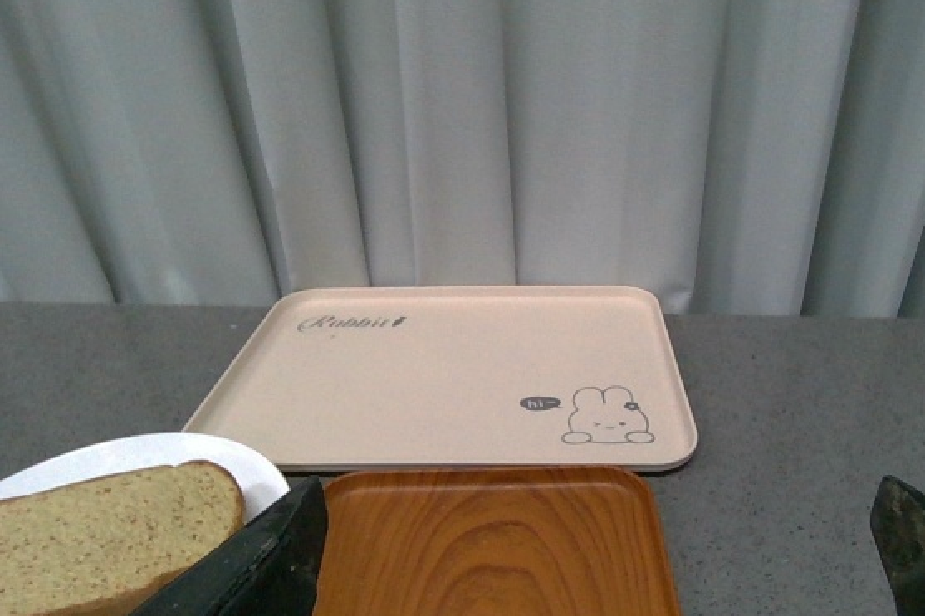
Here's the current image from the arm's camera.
What side-to-side motion aligns the claw with the plate located at (259, 479)?
=> left: 18.0 cm
Estimate the distance from the fingertips to the wooden tray located at (495, 601).
=> approx. 29.5 cm
What left/right and up/down correction puts the bread located at (93, 545) dead ahead of the jaws?
=> left: 22.4 cm; down: 17.7 cm
